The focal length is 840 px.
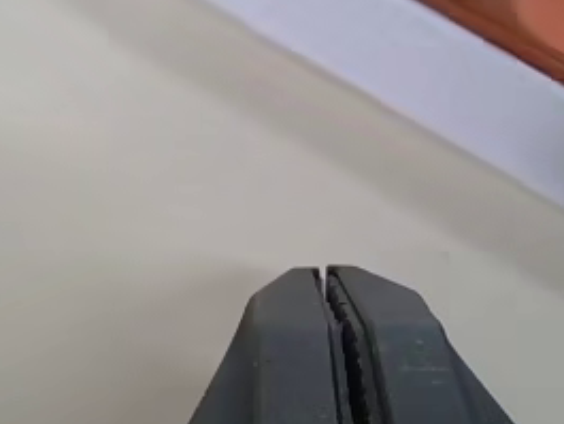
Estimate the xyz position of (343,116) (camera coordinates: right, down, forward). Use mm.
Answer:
(11, -18, 155)

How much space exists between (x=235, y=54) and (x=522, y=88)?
0.051 m

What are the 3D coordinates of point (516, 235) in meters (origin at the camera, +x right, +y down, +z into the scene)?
(0.042, 0.004, 0.153)

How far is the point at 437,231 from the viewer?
0.147 m

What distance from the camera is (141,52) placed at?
0.486 ft

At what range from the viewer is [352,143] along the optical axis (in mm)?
152

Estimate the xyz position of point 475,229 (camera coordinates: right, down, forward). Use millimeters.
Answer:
(34, 3, 150)

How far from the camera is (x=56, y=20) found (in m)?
0.146

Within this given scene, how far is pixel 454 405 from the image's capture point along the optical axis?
68 millimetres

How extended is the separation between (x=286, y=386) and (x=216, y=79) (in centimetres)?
9.0

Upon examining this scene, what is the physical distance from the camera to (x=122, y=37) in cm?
14.9

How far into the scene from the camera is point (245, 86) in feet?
0.495

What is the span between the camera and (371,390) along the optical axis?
70mm

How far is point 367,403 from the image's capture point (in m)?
0.069
